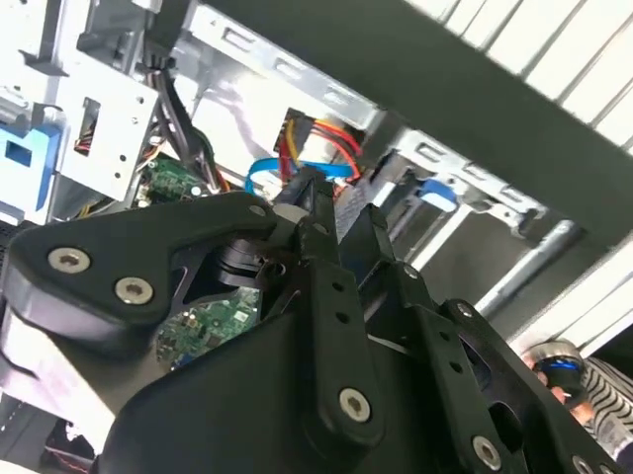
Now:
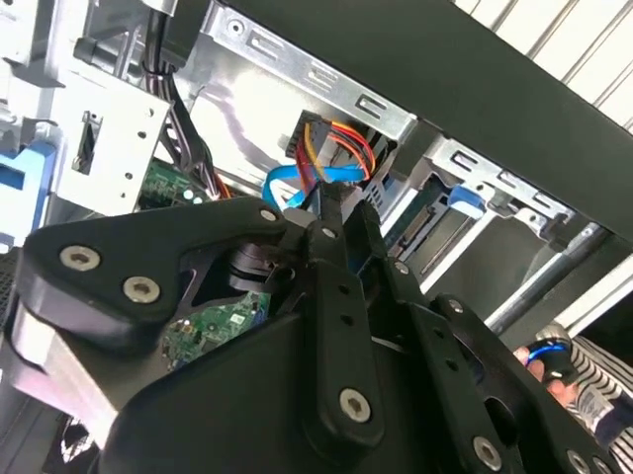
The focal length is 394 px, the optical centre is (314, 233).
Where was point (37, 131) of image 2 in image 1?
[45, 115]
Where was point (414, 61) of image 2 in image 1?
[375, 55]
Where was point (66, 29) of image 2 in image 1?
[70, 25]
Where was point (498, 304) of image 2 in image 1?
[478, 299]
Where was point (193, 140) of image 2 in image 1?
[191, 134]
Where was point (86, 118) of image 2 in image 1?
[87, 103]
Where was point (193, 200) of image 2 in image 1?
[200, 196]
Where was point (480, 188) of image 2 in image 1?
[451, 181]
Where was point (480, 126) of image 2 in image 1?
[442, 118]
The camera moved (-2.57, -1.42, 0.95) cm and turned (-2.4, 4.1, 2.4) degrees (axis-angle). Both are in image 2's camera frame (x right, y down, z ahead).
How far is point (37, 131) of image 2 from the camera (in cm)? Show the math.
Match in image 1: (45, 115)
Lens distortion: small
With the camera's turn undone = (45, 115) rotated by (2.4, -4.1, -2.4) degrees = (-8, 103)
Shift in x = -8 - 37 = -45 px
Pixels from centre = -8 - 314 = -322 px
Depth = (focal length * move right - pixels from centre * move ahead) / shift = (394 * (-2.57) - (-322) * 0.95) / (-45) = (-1012.58 - (-305.9)) / (-45) = -706.68 / (-45) = 15.7 cm
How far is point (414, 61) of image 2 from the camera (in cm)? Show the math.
Match in image 1: (375, 55)
Lens distortion: small
With the camera's turn undone = (375, 55) rotated by (2.4, -4.1, -2.4) degrees = (339, 34)
Shift in x = 339 - 414 = -75 px
Pixels from centre = 339 - 314 = 25 px
Depth = (focal length * move right - pixels from centre * move ahead) / shift = (394 * (-2.57) - 25 * 0.95) / (-75) = (-1012.58 - 23.75) / (-75) = -1036.33 / (-75) = 13.8 cm
